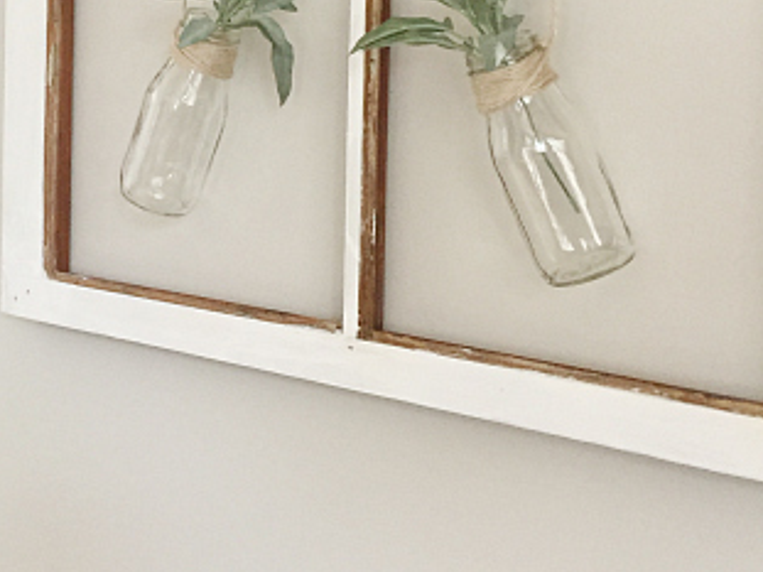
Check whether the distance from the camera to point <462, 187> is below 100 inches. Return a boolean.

True

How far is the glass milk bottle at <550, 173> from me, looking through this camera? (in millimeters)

1180 millimeters

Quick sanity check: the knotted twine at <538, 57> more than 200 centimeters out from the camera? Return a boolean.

False

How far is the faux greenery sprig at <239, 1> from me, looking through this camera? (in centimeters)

129.1 centimeters

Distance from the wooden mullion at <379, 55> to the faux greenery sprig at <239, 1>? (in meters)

0.102 meters

